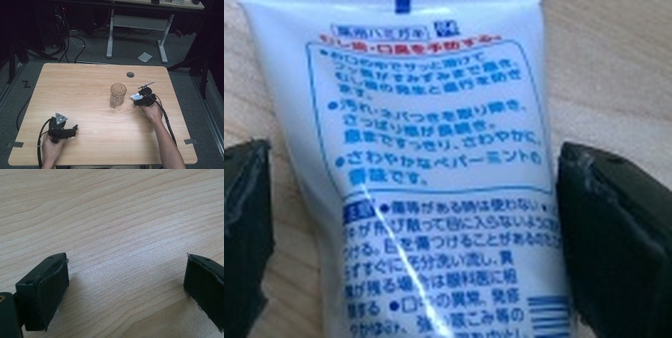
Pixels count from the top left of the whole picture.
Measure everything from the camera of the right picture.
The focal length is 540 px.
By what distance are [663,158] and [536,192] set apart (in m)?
0.04

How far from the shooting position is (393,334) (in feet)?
0.24

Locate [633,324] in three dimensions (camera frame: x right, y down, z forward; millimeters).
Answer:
(24, 20, 75)

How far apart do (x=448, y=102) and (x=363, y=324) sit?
0.04 meters

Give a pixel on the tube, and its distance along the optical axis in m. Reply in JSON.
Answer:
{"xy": [428, 239], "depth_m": 0.077}

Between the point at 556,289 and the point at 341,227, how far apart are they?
0.111 feet

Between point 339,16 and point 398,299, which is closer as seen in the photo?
point 398,299

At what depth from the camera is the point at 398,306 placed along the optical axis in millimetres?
74

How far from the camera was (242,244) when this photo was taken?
0.241ft

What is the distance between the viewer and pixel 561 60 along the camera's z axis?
0.12m

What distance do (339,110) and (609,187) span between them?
42 mm

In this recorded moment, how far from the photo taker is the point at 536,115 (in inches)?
3.84

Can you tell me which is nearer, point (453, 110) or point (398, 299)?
point (398, 299)

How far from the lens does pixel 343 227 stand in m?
0.08

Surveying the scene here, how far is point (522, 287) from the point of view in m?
0.08

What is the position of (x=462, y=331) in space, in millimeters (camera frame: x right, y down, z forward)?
(2, 22, 74)

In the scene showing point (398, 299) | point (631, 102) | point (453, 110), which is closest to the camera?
point (398, 299)

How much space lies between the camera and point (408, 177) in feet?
0.27
